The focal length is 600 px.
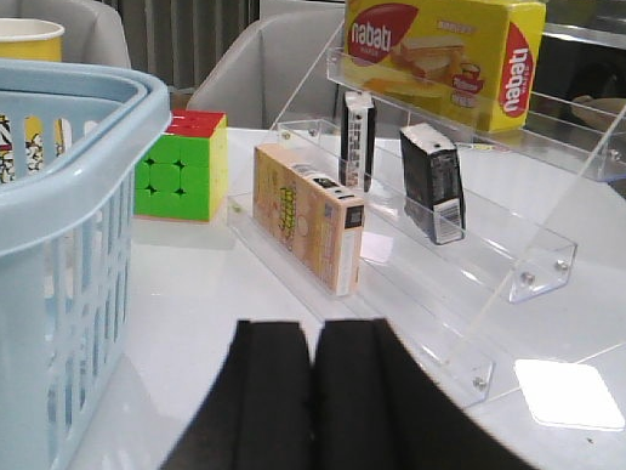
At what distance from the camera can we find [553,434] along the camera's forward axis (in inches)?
14.92

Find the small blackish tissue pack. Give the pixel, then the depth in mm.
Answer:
[432, 183], 398 mm

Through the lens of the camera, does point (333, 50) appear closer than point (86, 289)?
No

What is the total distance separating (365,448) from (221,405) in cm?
2.2

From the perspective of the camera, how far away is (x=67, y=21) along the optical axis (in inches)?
39.99

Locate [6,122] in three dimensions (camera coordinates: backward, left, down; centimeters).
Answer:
(-38.2, 19.8, -7.3)

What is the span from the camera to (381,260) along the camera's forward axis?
0.55 metres

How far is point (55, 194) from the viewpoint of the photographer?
20.3cm

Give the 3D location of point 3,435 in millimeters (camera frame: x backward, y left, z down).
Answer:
(-250, 128, 82)

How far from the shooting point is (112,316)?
14.09 inches

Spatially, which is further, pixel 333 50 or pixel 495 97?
pixel 333 50

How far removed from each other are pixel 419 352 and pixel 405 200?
0.11 meters

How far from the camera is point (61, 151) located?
0.38 metres

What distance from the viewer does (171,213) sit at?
0.60 m

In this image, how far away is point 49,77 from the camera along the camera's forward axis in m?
0.36

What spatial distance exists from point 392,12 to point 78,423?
385mm

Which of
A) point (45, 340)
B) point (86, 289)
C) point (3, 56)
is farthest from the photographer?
point (3, 56)

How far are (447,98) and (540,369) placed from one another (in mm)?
210
